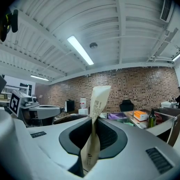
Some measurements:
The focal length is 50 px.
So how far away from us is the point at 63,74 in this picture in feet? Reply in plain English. Along the camera's viewing axis, the point at 63,74 is 15.7 feet out.
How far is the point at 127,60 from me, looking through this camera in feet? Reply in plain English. In camera coordinates, the point at 127,60 has a depth of 9.0 feet.
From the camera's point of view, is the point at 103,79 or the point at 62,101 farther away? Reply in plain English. Between the point at 62,101 and the point at 103,79, the object deeper in the scene is the point at 62,101.
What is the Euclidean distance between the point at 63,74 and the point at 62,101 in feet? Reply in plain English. Measured in 3D, the distance from the point at 63,74 to the point at 62,101 is 8.3 feet.
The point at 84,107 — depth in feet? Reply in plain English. In camera coordinates, the point at 84,107 has a depth of 10.7 feet.
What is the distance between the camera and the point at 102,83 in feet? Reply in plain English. Looking through the camera, the point at 102,83 is about 10.2 feet away.
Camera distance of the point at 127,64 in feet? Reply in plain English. The point at 127,64 has a depth from the camera of 8.7 feet.
